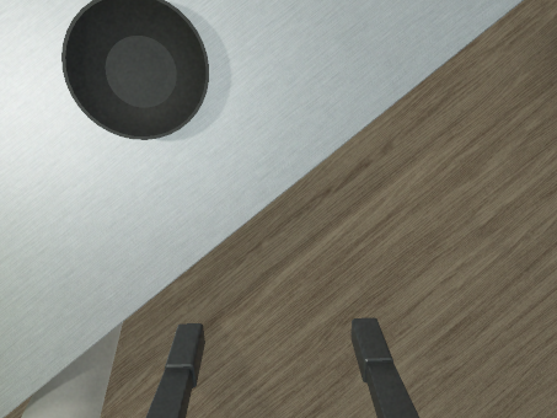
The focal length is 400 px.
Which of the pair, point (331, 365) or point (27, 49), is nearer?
point (27, 49)

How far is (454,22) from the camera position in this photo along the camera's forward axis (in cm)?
45.2

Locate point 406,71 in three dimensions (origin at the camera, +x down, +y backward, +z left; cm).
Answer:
(-15.1, -45.1, -14.1)

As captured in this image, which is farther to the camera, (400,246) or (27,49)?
(400,246)

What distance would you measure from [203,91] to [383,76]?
20.3 cm

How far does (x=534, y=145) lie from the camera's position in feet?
5.329

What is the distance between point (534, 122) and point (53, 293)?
69.35 inches

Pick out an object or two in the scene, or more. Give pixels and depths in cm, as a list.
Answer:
- bowl (135, 65): 37.9 cm

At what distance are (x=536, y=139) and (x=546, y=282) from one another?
65.5 cm

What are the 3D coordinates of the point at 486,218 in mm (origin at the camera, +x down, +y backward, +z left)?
(38, -1651, -843)

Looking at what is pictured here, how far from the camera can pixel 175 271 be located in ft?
1.441

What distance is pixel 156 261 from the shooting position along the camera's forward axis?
43.2 cm

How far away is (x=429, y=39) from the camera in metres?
0.449

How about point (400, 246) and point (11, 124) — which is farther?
point (400, 246)

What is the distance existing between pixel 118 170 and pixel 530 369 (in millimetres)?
2189

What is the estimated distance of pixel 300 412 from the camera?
1655mm

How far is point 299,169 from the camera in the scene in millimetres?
447

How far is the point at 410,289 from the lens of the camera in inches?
64.66
